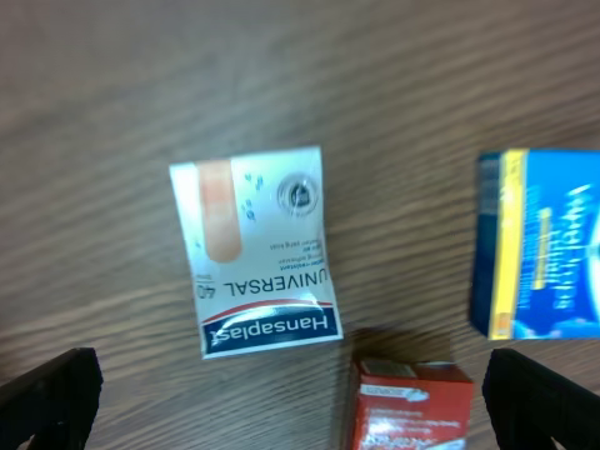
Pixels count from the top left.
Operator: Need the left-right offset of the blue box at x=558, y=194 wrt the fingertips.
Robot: I'd say 6.0 in right.
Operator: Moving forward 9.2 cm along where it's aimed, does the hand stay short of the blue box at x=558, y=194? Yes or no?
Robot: yes
